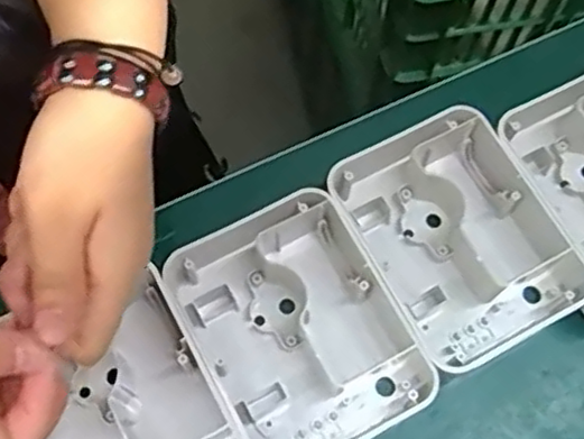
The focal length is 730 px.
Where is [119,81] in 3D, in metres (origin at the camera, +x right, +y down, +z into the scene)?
(-0.064, -0.051, 0.272)

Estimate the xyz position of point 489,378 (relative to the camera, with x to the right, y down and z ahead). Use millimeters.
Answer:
(108, 87, 399)

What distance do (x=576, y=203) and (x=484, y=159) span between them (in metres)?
0.061

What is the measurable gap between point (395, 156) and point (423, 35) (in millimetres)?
246

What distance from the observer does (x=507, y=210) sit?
16.37 inches

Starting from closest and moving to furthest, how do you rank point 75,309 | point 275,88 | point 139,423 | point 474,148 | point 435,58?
point 75,309, point 139,423, point 474,148, point 435,58, point 275,88

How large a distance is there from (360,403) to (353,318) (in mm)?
45

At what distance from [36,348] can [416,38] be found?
46.8 cm

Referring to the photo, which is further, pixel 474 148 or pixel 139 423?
pixel 474 148

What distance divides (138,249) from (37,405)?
0.222 feet

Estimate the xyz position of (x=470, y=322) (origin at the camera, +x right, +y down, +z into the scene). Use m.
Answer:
(0.097, 0.056, 0.396)

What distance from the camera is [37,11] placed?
1.010ft

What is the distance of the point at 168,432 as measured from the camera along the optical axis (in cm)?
37.6

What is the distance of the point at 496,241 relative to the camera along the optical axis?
1.374 feet

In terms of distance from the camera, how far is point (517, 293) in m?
0.402

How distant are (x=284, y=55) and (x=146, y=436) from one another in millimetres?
975

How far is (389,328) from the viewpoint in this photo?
0.388 m

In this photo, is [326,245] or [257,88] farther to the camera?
[257,88]

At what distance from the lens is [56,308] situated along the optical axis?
25.9cm

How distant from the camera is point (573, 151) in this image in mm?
435

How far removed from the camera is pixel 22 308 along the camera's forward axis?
271 millimetres

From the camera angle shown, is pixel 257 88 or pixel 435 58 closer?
pixel 435 58

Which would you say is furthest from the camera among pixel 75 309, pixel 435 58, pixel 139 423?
pixel 435 58
